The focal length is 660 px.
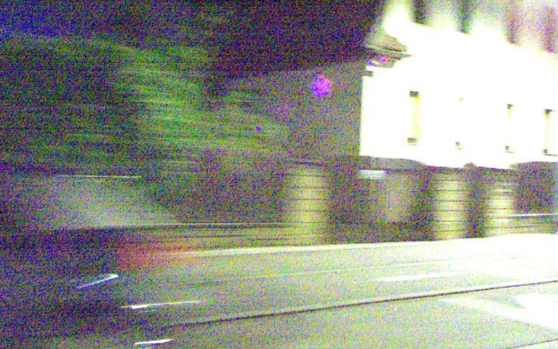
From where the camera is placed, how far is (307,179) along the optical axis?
1132 cm

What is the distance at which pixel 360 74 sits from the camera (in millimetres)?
17061

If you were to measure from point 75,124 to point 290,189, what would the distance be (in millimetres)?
4033

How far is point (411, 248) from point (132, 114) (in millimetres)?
5330

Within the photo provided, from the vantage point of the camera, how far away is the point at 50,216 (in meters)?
3.49

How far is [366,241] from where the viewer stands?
39.5 ft

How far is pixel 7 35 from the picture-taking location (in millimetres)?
8360

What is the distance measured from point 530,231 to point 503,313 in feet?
27.3

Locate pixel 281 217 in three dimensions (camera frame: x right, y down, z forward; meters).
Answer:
(0.00, 0.68, 11.10)

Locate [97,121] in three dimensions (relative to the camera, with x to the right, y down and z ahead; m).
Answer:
(-2.41, -0.67, 8.50)

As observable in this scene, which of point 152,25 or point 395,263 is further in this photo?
point 152,25

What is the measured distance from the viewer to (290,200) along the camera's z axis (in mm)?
11143

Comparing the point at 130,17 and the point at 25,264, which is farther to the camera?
the point at 130,17

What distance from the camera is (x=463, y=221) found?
46.9 ft

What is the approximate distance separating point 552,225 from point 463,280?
7352mm

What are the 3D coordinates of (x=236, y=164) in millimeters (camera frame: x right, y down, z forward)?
(-682, -154, 10380)

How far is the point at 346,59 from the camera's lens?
1756 cm

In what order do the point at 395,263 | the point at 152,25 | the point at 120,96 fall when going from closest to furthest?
the point at 120,96 → the point at 395,263 → the point at 152,25

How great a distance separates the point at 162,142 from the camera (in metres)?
9.45

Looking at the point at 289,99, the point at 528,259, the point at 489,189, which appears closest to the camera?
the point at 528,259

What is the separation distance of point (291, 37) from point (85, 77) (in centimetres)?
1104

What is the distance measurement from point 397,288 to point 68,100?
474 cm

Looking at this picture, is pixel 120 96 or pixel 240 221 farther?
pixel 240 221
